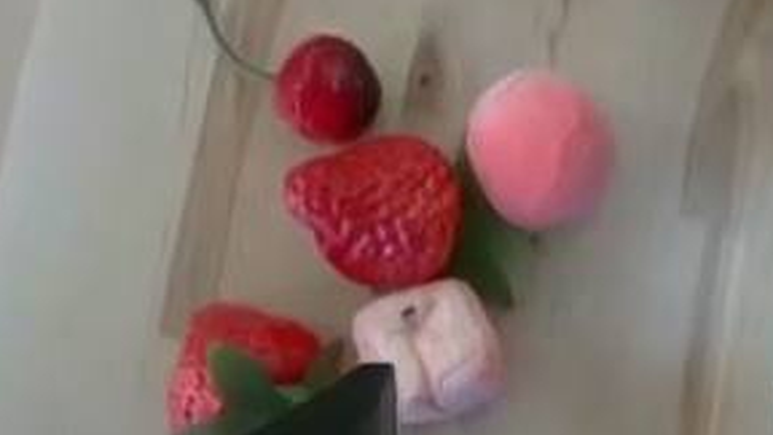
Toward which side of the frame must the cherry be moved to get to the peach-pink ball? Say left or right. right
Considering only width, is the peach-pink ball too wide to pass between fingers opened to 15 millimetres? yes
